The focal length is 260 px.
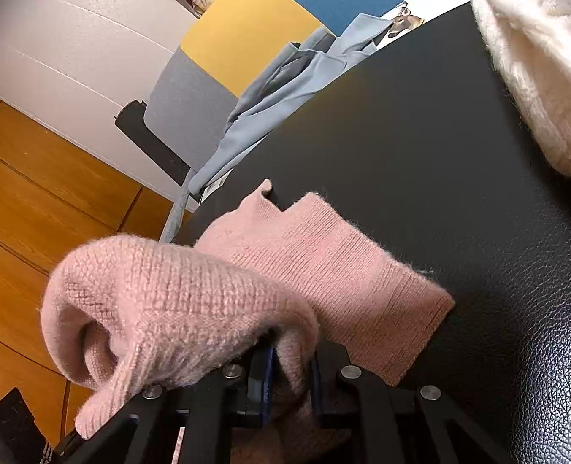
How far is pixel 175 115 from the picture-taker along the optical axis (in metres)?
0.88

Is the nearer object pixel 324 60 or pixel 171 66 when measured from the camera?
pixel 324 60

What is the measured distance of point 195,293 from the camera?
0.08 m

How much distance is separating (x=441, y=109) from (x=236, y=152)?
24.75 inches

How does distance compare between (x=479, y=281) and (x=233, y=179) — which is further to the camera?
(x=233, y=179)

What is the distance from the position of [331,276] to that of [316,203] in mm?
60

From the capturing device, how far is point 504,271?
2.87 inches

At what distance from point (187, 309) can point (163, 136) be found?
1.10 m

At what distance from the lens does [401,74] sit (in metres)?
0.19

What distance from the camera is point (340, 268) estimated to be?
0.439 feet

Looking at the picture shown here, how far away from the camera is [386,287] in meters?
0.11

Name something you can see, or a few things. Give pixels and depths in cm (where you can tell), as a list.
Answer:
- wooden floor (17, 209)
- light blue garment (283, 96): 63.1 cm
- sweater (333, 269): 13.5 cm
- cream fluffy garment (557, 83)

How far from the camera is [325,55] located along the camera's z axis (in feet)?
1.87

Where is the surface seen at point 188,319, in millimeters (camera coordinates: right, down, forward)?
(-29, 26, 71)

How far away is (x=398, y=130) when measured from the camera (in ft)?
0.52

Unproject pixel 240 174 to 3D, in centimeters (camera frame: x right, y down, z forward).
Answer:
(-6.5, -8.5, 36.9)

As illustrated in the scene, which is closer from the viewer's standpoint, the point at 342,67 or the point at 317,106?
the point at 317,106

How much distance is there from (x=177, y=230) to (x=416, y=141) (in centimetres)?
81.9
